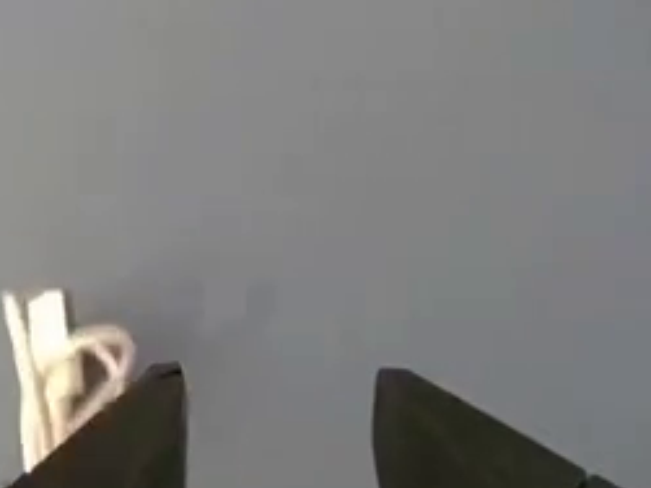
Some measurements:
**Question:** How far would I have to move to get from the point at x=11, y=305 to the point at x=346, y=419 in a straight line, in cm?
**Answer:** The distance from the point at x=11, y=305 to the point at x=346, y=419 is 10.0 cm.

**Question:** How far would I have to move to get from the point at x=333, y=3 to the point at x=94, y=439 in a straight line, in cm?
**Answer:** The distance from the point at x=333, y=3 to the point at x=94, y=439 is 17.7 cm.

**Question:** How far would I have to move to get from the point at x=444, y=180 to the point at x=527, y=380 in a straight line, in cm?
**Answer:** The distance from the point at x=444, y=180 to the point at x=527, y=380 is 5.3 cm.

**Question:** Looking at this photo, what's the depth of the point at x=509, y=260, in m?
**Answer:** The point at x=509, y=260 has a depth from the camera of 0.216 m.

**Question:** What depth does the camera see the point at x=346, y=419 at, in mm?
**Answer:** Looking through the camera, the point at x=346, y=419 is about 217 mm away.

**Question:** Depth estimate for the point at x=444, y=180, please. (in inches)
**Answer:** The range from the camera to the point at x=444, y=180 is 8.7 in.

